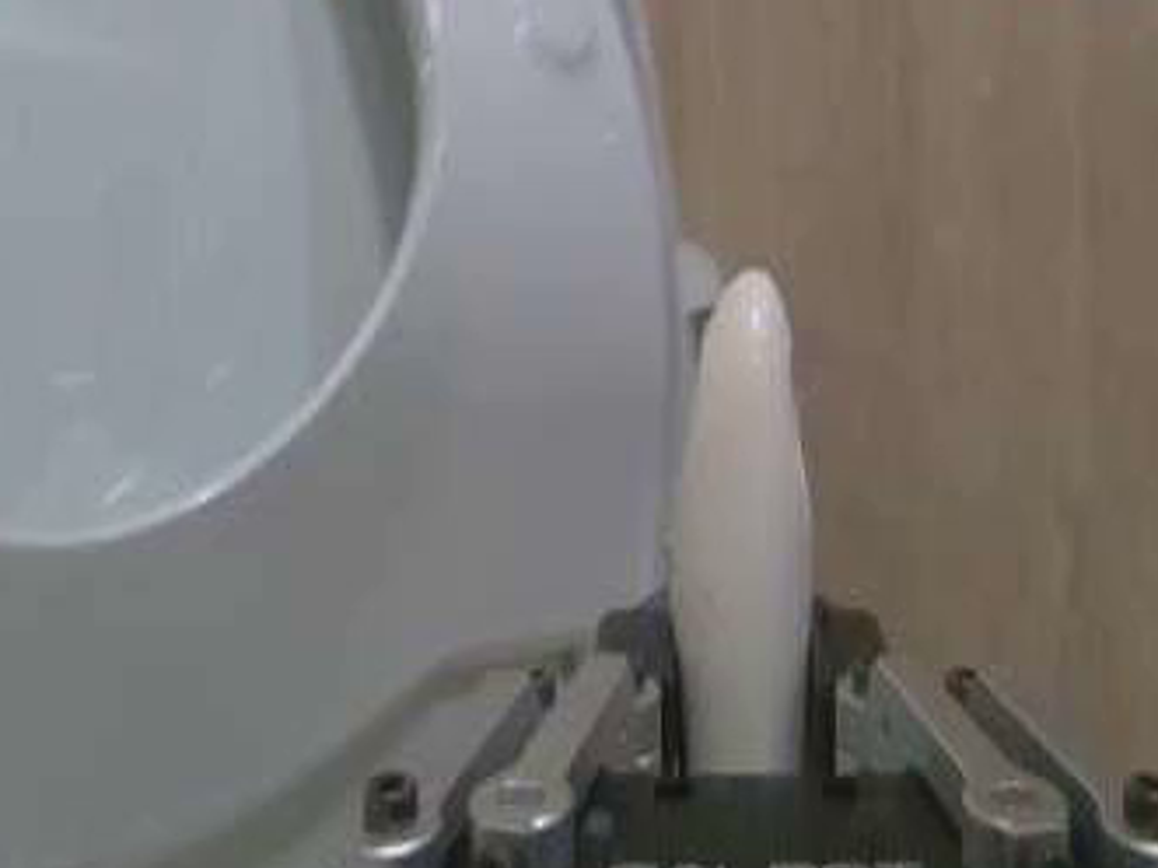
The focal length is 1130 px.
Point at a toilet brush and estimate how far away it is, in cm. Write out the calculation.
Pixel: (739, 523)
Edge pixels: (676, 521), (813, 521)
Size in pixels = 813 - 676 = 137 px
Actual size: about 2.2 cm
Depth = focal length * actual size / size in pixels = 1130 * 2.2 / 137 = 18.1 cm
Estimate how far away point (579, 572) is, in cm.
35.3
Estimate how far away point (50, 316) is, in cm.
32.1
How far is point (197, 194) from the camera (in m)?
0.356
